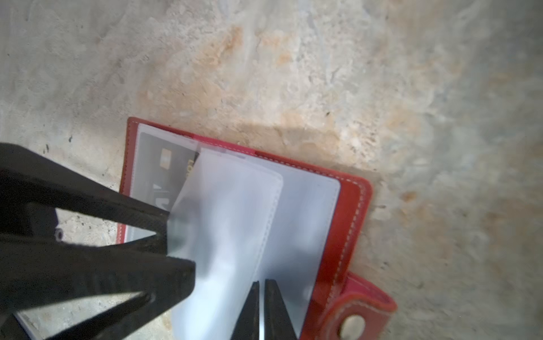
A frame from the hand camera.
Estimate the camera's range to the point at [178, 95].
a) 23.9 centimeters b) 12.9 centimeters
b) 12.9 centimeters
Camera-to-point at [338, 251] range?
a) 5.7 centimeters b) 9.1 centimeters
b) 9.1 centimeters
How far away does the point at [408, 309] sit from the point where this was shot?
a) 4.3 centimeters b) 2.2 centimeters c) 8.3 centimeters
c) 8.3 centimeters
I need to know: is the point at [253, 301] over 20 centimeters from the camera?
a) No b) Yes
a) No
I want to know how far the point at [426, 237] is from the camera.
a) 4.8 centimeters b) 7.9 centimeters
b) 7.9 centimeters
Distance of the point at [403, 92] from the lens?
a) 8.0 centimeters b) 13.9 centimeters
a) 8.0 centimeters
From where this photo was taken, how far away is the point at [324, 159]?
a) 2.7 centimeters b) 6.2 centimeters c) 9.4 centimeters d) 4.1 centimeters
c) 9.4 centimeters
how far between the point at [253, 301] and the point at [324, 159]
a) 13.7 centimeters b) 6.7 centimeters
b) 6.7 centimeters
